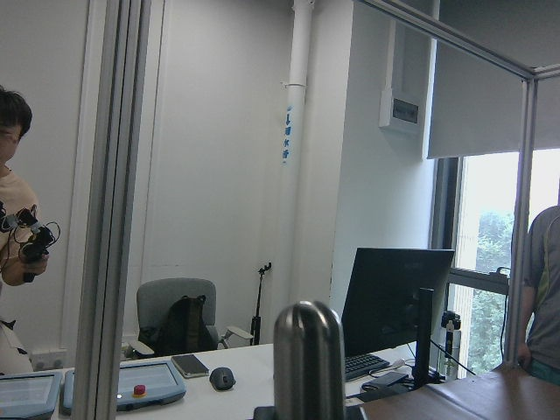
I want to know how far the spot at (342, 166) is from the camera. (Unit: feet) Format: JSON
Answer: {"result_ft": 8.1}
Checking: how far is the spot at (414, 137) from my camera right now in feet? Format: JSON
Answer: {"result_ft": 9.3}
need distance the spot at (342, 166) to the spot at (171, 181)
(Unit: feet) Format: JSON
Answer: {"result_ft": 3.6}
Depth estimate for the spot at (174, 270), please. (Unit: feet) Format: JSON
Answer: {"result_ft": 8.8}
